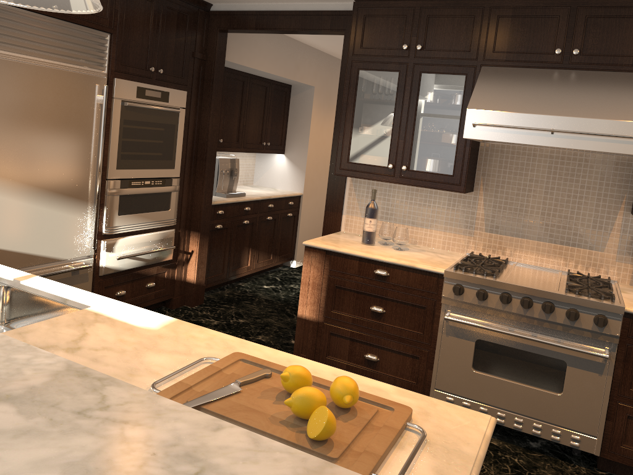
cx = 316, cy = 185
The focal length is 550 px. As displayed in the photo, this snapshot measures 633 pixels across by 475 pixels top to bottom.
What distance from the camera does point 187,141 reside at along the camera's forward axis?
4.54 m

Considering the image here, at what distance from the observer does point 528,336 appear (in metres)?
2.93

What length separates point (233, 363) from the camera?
1.55 m

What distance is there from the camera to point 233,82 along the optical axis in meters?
5.46

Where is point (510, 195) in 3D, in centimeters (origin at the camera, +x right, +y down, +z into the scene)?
(127, 6, 358)

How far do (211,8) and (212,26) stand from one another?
152 millimetres

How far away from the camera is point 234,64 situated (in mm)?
4987

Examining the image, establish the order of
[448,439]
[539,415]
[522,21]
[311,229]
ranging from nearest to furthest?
[448,439]
[539,415]
[522,21]
[311,229]

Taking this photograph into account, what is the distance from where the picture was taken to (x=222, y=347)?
1.69 meters

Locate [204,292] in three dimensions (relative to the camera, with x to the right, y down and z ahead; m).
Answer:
(-1.07, 1.02, 5.22)

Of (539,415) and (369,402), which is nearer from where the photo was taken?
(369,402)

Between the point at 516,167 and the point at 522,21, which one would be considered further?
the point at 516,167

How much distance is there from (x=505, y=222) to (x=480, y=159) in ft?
1.48

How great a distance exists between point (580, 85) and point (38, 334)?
2864 mm

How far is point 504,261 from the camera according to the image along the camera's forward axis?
3.58 metres

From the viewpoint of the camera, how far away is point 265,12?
433 centimetres

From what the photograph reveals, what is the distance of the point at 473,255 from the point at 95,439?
3.04 meters

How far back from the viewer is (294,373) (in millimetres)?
1374

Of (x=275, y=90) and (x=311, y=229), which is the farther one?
(x=311, y=229)

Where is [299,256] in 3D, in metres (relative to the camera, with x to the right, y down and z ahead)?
(-0.21, 0.86, 6.63)

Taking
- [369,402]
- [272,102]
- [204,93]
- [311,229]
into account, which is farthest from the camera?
[311,229]

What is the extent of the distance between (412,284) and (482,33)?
1585mm

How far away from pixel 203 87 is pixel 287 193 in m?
1.99
